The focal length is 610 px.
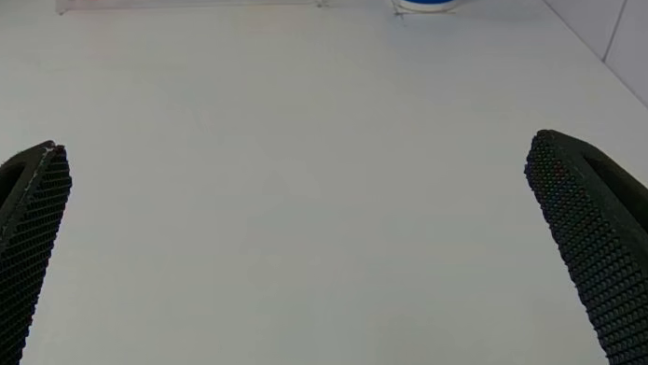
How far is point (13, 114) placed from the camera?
38.5 cm

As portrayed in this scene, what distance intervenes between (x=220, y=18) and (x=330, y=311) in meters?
0.33

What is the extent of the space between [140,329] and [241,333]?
0.04 metres

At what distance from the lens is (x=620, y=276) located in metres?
0.10

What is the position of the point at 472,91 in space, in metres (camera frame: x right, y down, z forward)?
(0.100, -0.063, 0.431)

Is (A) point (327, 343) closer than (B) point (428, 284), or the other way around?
(A) point (327, 343)

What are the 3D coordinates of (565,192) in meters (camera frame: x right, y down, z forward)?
(0.044, 0.002, 0.117)

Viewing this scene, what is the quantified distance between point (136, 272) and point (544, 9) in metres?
0.43

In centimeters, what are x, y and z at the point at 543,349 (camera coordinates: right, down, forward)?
(9.0, 6.9, 26.4)

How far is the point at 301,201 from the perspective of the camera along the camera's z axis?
33.1 cm

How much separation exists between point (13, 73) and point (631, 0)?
44.0 centimetres

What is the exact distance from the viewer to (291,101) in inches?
16.17

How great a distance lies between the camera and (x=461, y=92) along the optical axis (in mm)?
428

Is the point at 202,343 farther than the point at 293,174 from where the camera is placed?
No

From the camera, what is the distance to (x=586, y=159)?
4.57 inches

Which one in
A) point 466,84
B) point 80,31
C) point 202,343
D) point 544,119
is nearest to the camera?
point 202,343

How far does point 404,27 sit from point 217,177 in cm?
24.0

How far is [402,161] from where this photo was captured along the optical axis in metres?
0.36

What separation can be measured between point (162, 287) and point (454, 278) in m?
0.14

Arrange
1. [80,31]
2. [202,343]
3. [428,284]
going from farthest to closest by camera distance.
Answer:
1. [80,31]
2. [428,284]
3. [202,343]

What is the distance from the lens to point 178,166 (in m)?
0.35

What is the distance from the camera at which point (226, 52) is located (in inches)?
18.28

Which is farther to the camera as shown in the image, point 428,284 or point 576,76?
point 576,76
